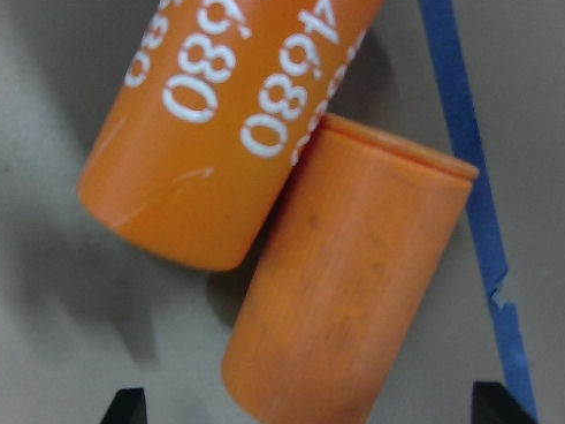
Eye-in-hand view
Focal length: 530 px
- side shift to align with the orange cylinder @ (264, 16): 0.012 meters to the left
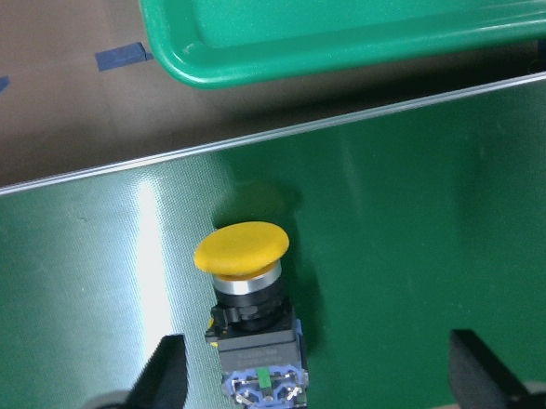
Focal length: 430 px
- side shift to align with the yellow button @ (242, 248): 0.028 meters to the left
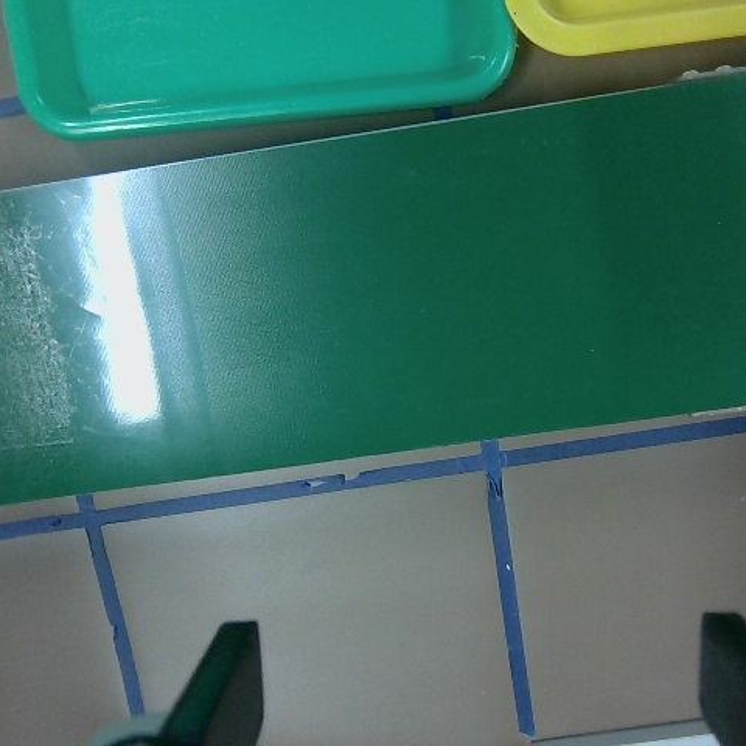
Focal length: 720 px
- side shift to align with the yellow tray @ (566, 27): 0.057 meters to the right
